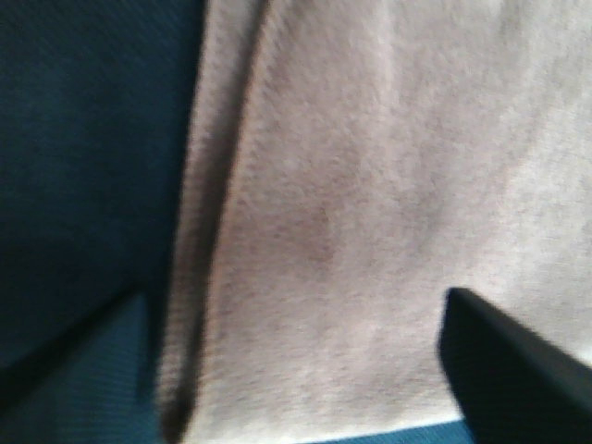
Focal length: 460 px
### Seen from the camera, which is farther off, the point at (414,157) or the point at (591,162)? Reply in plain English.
From the camera's viewpoint, the farther of the point at (414,157) and the point at (591,162) is the point at (591,162).

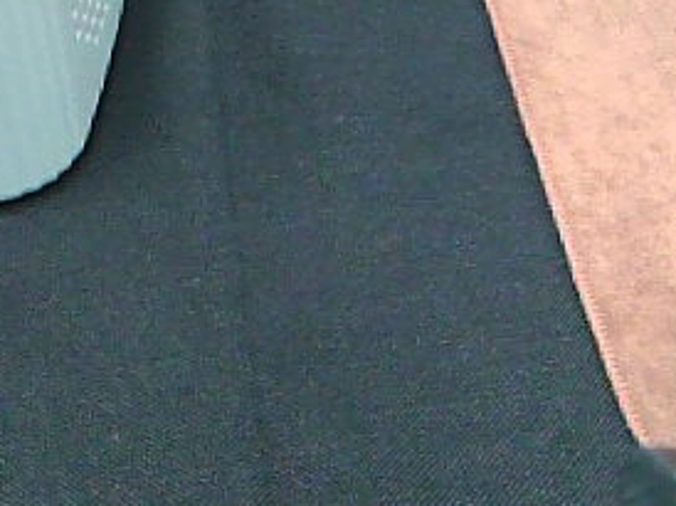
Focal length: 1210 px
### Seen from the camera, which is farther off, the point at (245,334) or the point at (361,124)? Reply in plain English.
From the camera's viewpoint, the farther of the point at (245,334) and the point at (361,124) is the point at (361,124).

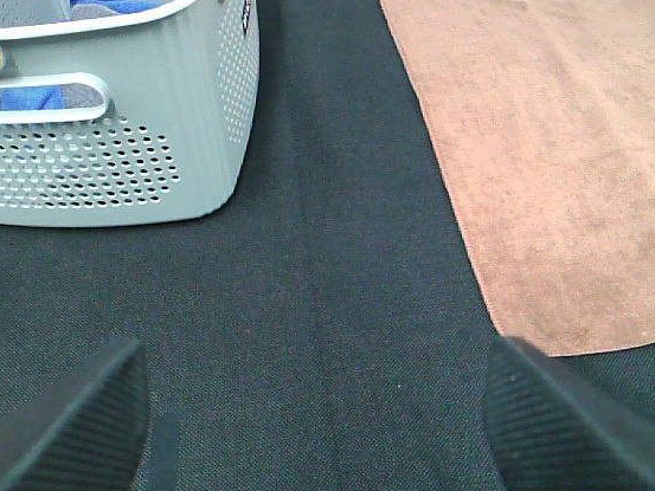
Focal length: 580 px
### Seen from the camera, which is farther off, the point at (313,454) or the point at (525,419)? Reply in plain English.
From the camera's viewpoint, the farther of the point at (313,454) and the point at (525,419) is the point at (313,454).

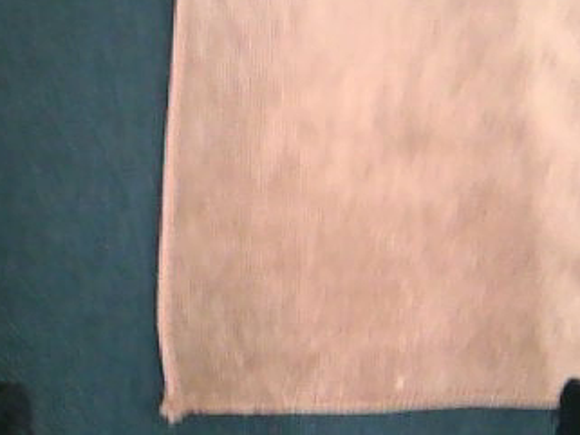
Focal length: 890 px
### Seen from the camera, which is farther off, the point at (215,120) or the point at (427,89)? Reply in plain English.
From the camera's viewpoint, the farther of the point at (215,120) and the point at (427,89) is the point at (427,89).

